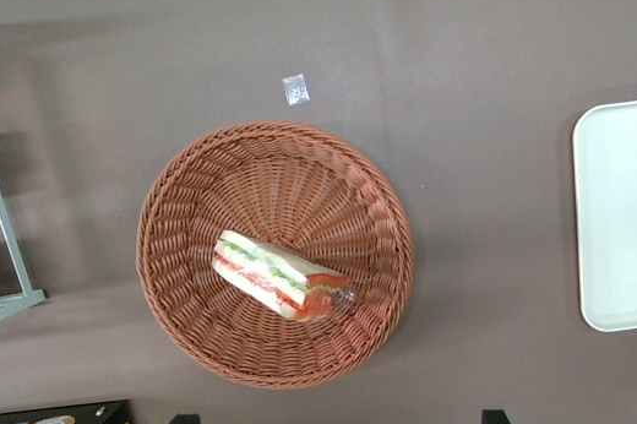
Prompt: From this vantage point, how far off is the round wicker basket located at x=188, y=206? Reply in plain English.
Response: The round wicker basket located at x=188, y=206 lies at roughly 52.9 centimeters from the camera.

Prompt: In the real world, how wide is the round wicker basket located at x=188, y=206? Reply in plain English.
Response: Width-wise, the round wicker basket located at x=188, y=206 comes in at 29.7 centimeters.

